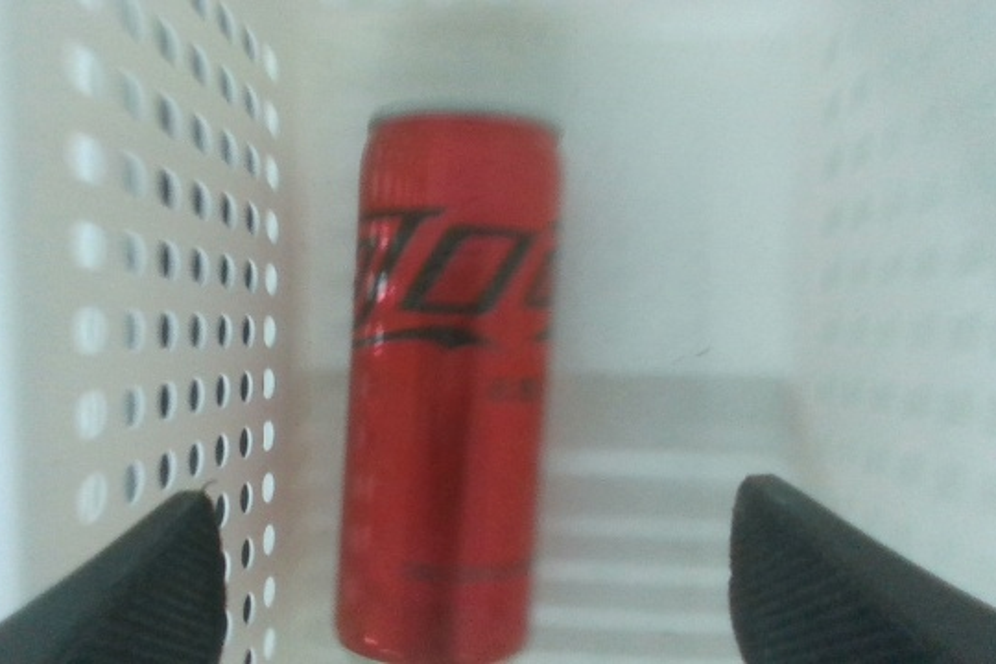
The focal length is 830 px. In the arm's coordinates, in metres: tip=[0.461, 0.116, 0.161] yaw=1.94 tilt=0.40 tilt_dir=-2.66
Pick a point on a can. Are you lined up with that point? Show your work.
Can: pixel (452, 371)
Where the gripper would land: (490, 449)
Offset right in the picture: about -0.009 m
Offset up in the picture: about 0.022 m
Picture right, in the arm's axes = (cos(yaw), sin(yaw)) = (cos(1.94), sin(1.94)) = (-0.361, 0.933)
Picture up, in the arm's axes = (-sin(yaw), cos(yaw)) = (-0.933, -0.361)
Move = offset right * picture right + offset up * picture up = -0.009 * (-0.361, 0.933) + 0.022 * (-0.933, -0.361) = (-0.017, -0.016) m
Target = tip + move = (0.461, 0.116) + (-0.017, -0.016) = (0.444, 0.100) m
Distance to move = sqrt((-0.017)^2 + (-0.016)^2) = 0.023 m
Lined up (within 0.02 m)? 0.023 >= 0.02, so no
